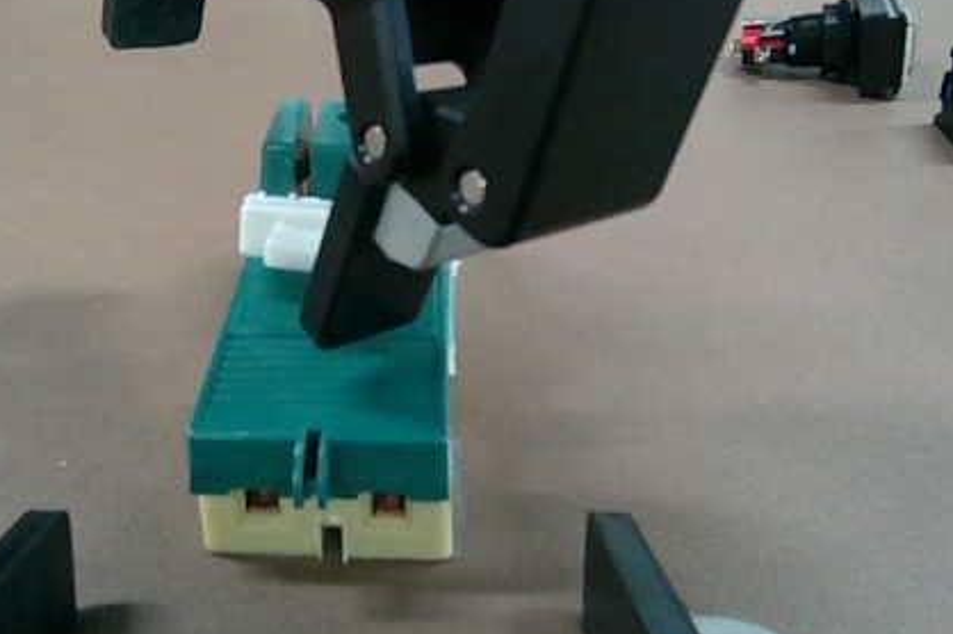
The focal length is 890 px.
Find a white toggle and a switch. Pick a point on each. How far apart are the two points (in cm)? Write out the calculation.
White toggle: at (281, 224), depth: about 17.3 cm
Switch: at (334, 393), depth: about 15.2 cm
Gap across the image: about 3.1 cm
Depth gap = 17.3 - 15.2 = 2.1 cm
Straight-line distance = sqrt(gap across the image^2 + depth gap^2) = sqrt(3.1^2 + 2.1^2) = 3.7 cm
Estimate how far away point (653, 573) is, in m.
0.127
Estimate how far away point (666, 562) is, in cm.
15.7
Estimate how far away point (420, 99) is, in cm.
12.8
